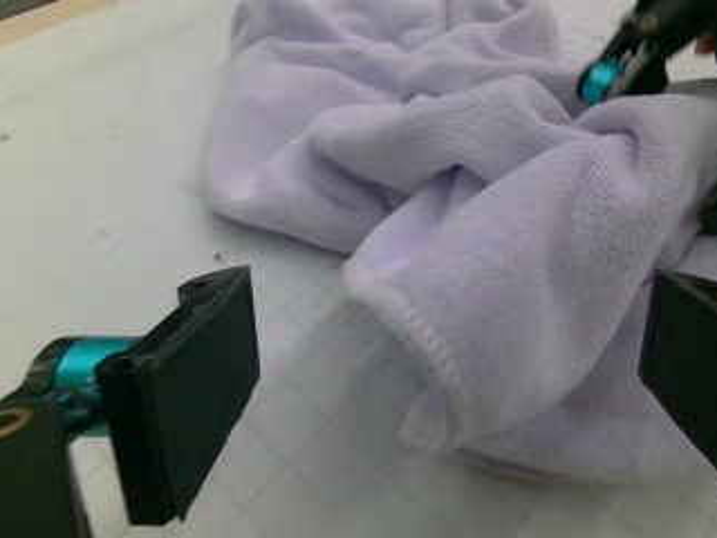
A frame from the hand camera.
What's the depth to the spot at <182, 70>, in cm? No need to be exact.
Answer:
roughly 32 centimetres
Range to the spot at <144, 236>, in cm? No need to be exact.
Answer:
roughly 23 centimetres
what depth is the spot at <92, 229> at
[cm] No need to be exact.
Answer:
roughly 24 centimetres
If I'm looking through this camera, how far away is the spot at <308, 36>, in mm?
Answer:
roughly 288 millimetres
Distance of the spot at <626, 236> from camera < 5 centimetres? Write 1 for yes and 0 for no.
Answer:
0
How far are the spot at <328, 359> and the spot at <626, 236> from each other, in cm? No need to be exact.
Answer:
roughly 12 centimetres
